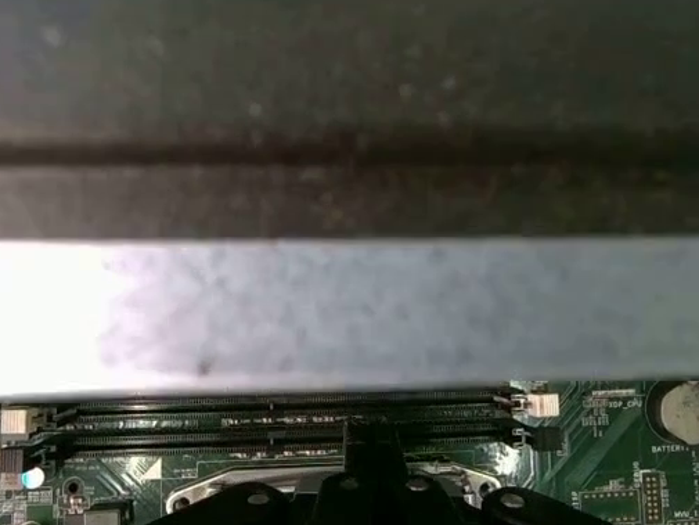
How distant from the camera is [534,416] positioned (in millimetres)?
163

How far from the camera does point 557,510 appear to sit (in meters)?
0.09

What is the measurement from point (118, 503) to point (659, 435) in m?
0.17

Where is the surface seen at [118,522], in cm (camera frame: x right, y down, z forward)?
(-6.7, 7.6, 15.8)

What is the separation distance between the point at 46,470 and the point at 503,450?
13.9 cm

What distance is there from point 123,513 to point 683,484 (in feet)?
0.59

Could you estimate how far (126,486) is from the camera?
0.543 ft

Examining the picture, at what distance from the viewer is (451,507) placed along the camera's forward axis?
9.2 centimetres

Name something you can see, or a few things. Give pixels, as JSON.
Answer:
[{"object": "case wall", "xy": [346, 166]}]

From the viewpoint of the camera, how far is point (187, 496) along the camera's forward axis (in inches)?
6.52

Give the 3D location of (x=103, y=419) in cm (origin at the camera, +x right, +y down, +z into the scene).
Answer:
(-7.5, 4.7, 16.5)

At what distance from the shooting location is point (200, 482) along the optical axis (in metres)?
0.16

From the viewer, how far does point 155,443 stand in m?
0.17

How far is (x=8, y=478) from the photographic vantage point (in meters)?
0.16

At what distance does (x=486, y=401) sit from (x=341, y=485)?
7.7 cm
